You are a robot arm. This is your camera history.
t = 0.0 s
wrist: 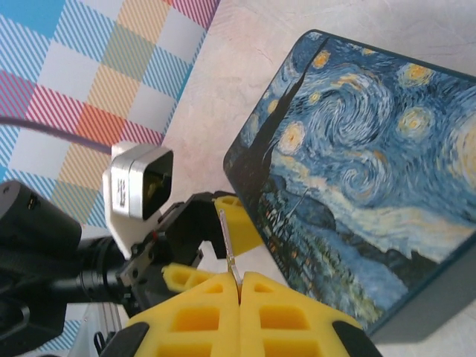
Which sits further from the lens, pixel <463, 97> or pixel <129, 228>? Pixel <129, 228>, it's more distant.
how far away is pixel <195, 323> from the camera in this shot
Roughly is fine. Around 3 inches.
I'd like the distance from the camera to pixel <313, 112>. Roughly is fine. Depth: 7 inches.
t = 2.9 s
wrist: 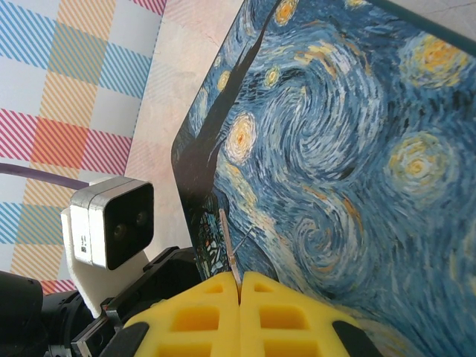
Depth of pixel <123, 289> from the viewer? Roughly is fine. Looks like 7 inches.
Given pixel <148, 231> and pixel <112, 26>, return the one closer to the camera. Pixel <148, 231>, it seems.
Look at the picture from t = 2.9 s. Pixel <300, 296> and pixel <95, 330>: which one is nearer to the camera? It looks like pixel <300, 296> is nearer.
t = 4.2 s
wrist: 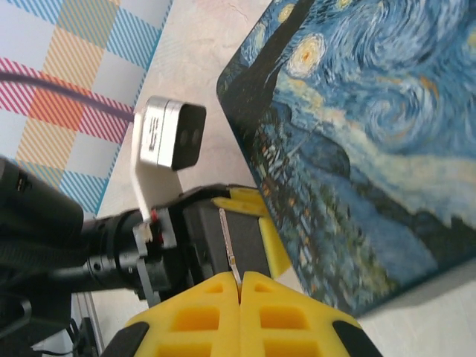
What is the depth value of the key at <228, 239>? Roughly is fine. Its depth is about 6 inches.
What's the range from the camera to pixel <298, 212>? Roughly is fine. I'd estimate 5 inches.
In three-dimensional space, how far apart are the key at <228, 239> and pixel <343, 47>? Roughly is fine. 4 inches or so.
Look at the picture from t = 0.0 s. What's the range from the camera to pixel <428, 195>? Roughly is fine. 5 inches.
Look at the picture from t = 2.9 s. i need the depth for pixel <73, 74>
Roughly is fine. The depth is 22 inches.
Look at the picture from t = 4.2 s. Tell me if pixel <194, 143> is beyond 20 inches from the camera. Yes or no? no
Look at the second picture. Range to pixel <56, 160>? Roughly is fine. The camera is 23 inches from pixel <56, 160>.
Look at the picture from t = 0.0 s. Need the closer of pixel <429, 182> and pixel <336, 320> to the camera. It's pixel <336, 320>.
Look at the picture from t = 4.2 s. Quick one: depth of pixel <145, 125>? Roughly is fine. 7 inches or so.
